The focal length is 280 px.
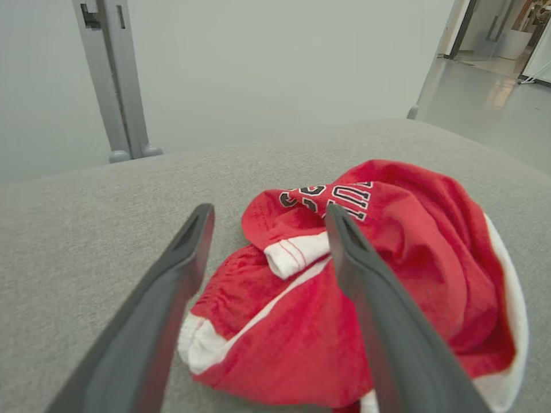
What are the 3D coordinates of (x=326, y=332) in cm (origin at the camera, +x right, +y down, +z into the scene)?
(2.3, 5.7, 13.0)

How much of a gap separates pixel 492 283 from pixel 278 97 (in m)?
0.639

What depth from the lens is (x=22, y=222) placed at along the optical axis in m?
0.209

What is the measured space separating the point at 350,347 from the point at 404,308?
0.074 meters

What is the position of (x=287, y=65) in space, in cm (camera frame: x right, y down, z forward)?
(2.9, -33.5, 65.3)

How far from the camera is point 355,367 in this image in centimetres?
12.5

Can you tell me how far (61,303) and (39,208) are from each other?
0.113m

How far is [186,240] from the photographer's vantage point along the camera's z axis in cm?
8.8

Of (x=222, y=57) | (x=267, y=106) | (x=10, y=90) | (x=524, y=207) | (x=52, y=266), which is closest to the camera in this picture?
(x=52, y=266)

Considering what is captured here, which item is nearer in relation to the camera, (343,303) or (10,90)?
(343,303)

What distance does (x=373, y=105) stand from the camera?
2.983 ft

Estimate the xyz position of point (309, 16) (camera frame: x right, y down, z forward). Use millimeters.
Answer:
(75, -424, 611)

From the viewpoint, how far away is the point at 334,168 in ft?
1.074

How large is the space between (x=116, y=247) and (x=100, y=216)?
0.043 m

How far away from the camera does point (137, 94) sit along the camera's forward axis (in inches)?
20.40

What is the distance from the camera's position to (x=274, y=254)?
15.1 centimetres

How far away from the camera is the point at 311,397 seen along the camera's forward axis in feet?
0.385

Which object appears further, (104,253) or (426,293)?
(104,253)

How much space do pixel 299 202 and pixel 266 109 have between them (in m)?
0.557

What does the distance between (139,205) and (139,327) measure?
0.650 feet

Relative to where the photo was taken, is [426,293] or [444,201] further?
[444,201]

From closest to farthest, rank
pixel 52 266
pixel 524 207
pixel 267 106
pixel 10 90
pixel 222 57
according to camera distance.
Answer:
pixel 52 266 < pixel 524 207 < pixel 10 90 < pixel 222 57 < pixel 267 106

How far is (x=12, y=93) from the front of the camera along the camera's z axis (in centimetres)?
40.9
